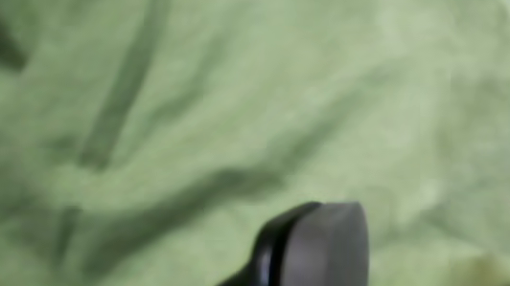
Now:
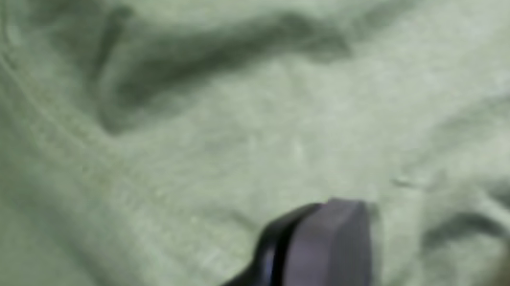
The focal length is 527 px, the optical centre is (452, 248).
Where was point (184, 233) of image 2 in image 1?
out of view
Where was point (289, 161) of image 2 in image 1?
out of view
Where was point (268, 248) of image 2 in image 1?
on the gripper
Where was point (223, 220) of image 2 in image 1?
out of view
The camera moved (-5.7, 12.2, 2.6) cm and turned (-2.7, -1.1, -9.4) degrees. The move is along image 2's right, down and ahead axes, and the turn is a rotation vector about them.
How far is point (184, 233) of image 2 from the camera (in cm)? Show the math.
In image 1: out of view, so can't triangulate
Estimated depth ≈ 11.5 cm
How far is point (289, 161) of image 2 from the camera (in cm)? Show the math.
In image 1: out of view, so can't triangulate
Estimated depth ≈ 11.8 cm
